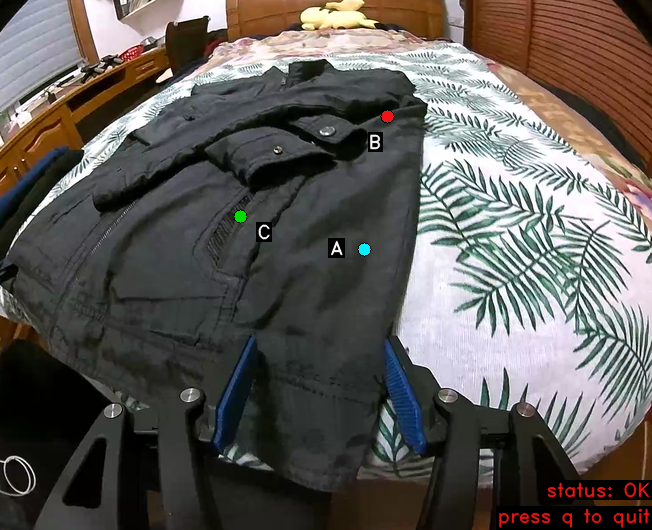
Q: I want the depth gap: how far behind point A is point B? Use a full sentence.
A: Behind point A, at a greater camera distance, sits point B, by 10.7 centimetres.
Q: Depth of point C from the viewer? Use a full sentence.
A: Looking through the camera, point C is about 16.0 centimetres away.
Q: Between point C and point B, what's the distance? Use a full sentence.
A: The distance of point C from point B is about 17.9 centimetres.
